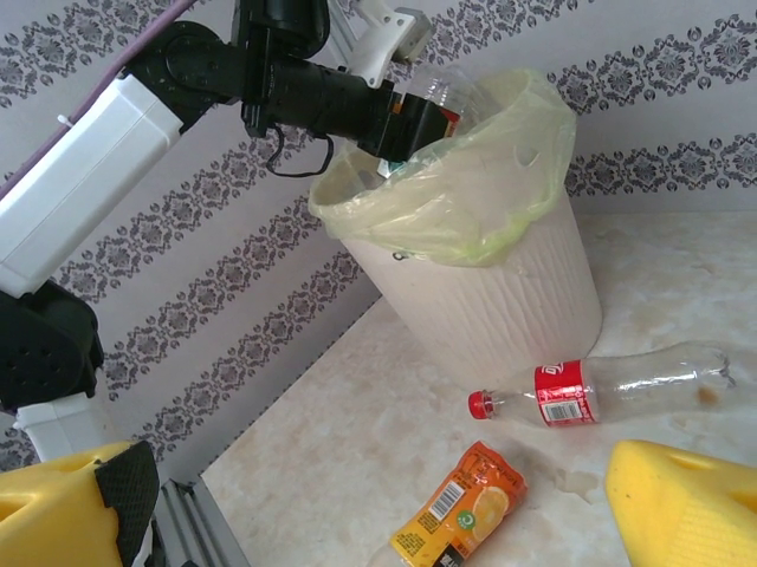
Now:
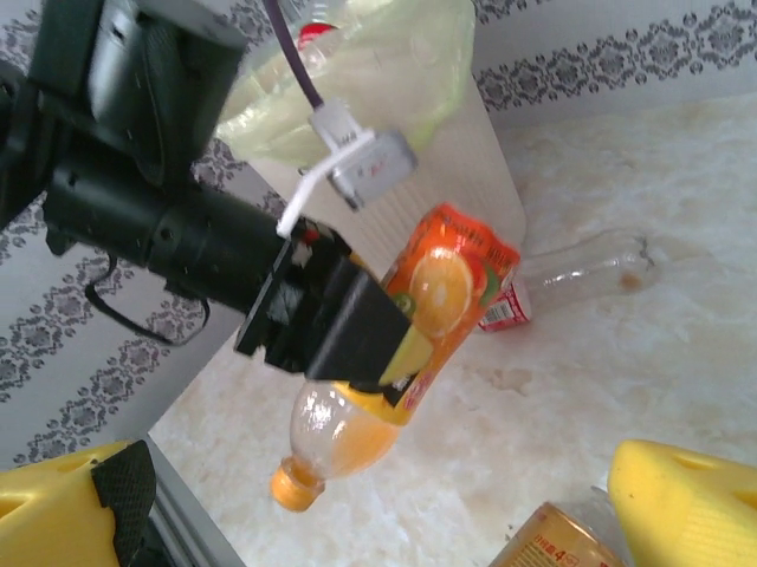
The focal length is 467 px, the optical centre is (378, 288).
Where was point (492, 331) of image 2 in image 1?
[557, 427]
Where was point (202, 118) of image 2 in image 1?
moved
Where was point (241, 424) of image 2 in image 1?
[294, 483]
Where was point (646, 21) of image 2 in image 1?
[730, 133]
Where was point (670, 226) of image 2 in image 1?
[752, 341]
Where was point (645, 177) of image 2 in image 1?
[724, 285]
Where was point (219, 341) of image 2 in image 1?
[275, 391]
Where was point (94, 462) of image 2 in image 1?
on the gripper
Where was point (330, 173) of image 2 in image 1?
moved
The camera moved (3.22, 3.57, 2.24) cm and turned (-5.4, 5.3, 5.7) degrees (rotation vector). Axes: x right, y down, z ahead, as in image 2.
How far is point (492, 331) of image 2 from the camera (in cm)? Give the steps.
In image 1: (557, 427)
Lens distortion: small
With the camera's turn undone = (557, 427) rotated by (5.4, -5.3, -5.7) degrees = (516, 362)
Parallax in y = 362 − 331 = 31 px
Pixels from centre = 362 − 288 = 74 px
Depth = (focal length × move down − pixels from centre × move ahead) ÷ parallax = (467 × 3.57 − 74 × 2.24) ÷ 31 = (1667.19 − 165.76) ÷ 31 = 1501.43 ÷ 31 = 48.4 cm
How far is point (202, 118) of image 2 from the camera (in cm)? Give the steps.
In image 1: it moved, so can't triangulate
Estimated depth ≈ 19.9 cm
